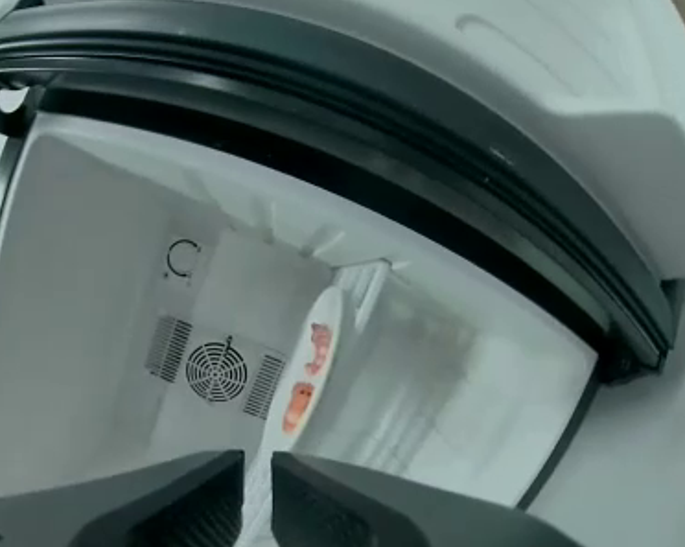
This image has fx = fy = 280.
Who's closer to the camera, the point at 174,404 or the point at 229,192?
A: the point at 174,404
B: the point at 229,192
B: the point at 229,192
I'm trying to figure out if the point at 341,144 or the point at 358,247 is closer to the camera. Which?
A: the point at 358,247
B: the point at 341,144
B: the point at 341,144
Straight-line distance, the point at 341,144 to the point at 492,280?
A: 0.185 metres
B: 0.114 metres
B: 0.114 metres
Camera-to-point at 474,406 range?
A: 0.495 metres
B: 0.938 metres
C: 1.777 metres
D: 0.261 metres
D: 0.261 metres
